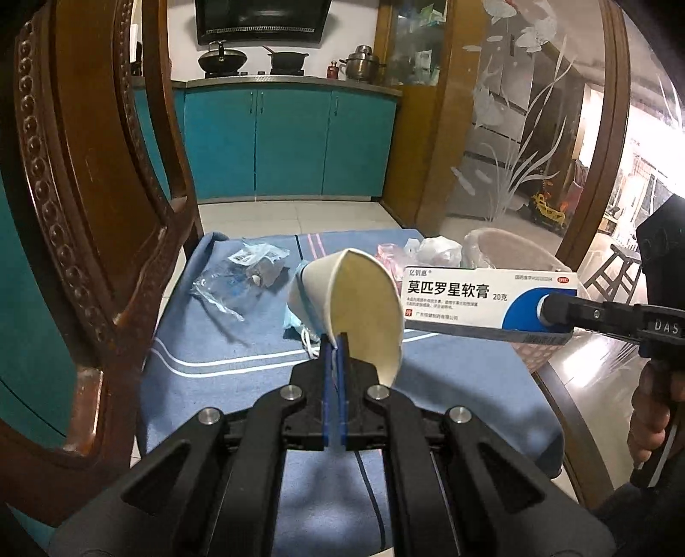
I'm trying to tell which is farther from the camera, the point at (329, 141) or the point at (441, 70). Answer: The point at (329, 141)
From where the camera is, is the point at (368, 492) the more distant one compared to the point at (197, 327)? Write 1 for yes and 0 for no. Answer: 0
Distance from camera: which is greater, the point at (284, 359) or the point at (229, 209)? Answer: The point at (229, 209)
